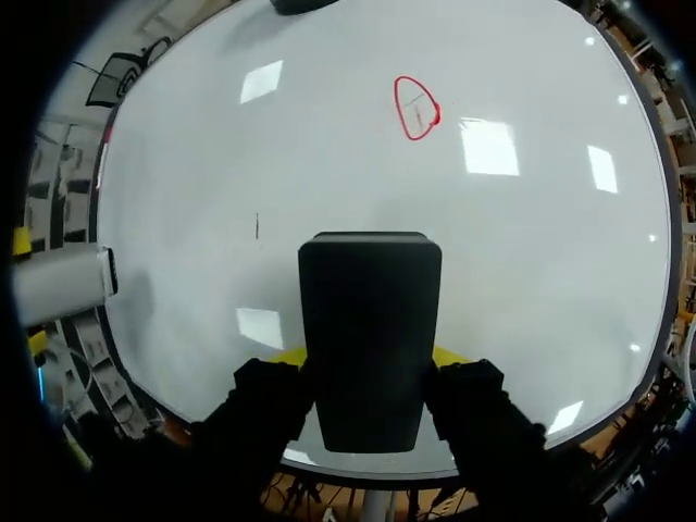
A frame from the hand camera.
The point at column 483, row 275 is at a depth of 12 centimeters.
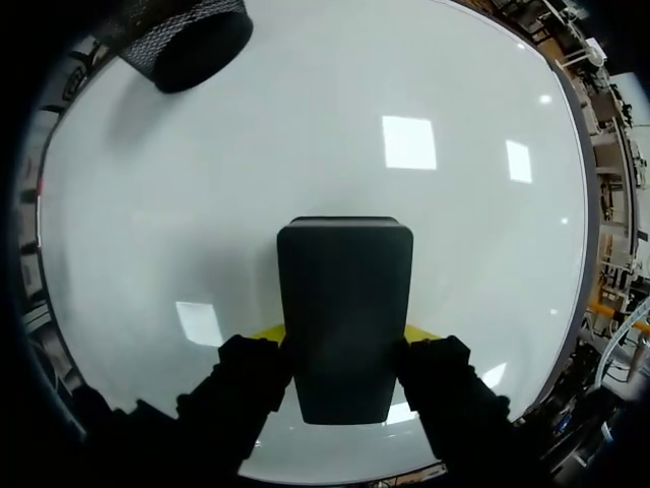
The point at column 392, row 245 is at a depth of 8 centimeters.
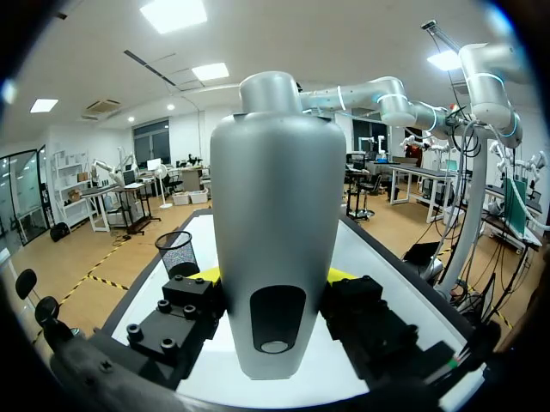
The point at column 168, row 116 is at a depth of 472 centimeters.
